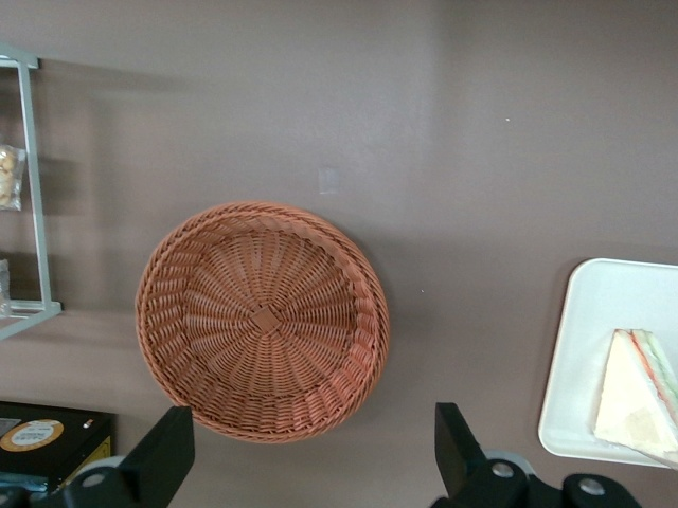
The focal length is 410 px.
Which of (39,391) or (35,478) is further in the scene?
(39,391)

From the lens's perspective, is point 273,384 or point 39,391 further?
point 39,391

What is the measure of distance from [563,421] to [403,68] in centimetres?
48.8

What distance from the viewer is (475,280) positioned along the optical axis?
0.506 meters

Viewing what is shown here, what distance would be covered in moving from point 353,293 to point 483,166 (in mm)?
214

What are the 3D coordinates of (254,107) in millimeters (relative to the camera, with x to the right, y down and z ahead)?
(-102, -179, 480)

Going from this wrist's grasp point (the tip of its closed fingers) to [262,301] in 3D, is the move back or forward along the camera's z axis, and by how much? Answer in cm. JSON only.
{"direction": "forward", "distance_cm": 34.5}

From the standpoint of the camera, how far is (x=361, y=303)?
0.489 m

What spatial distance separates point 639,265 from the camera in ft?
1.604

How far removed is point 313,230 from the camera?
44.8 cm

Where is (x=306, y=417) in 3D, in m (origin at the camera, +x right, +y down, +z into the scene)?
(-0.044, 0.195, 0.507)

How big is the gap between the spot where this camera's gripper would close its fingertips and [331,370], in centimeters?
36.7

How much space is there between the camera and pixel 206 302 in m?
0.514

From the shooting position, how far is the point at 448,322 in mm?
518

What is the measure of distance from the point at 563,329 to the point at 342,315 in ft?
0.900

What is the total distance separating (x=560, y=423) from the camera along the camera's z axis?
53.5 cm

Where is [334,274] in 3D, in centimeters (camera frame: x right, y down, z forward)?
(-1.0, 1.7, 49.8)

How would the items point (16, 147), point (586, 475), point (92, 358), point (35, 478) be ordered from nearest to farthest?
point (586, 475) → point (35, 478) → point (16, 147) → point (92, 358)

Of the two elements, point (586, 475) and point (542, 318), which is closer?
point (586, 475)

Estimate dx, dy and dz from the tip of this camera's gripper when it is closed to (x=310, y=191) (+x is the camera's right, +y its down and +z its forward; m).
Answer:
(-0.025, -0.136, 0.331)

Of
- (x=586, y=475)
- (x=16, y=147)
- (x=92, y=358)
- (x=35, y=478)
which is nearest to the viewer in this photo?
(x=586, y=475)

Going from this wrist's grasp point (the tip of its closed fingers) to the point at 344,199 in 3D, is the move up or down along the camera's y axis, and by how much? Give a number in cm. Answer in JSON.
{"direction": "up", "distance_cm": 12.5}

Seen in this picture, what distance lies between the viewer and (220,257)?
0.503 metres

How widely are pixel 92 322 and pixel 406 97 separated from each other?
19.38 inches

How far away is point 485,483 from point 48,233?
0.597 meters

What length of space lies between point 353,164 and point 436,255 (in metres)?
0.150

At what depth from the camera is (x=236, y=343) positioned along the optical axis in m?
0.522
